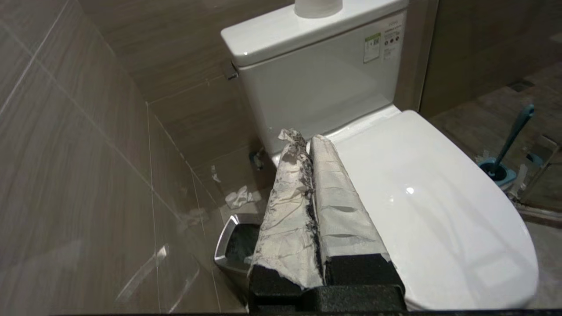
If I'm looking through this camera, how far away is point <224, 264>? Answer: The camera is 796 millimeters from point <224, 264>.
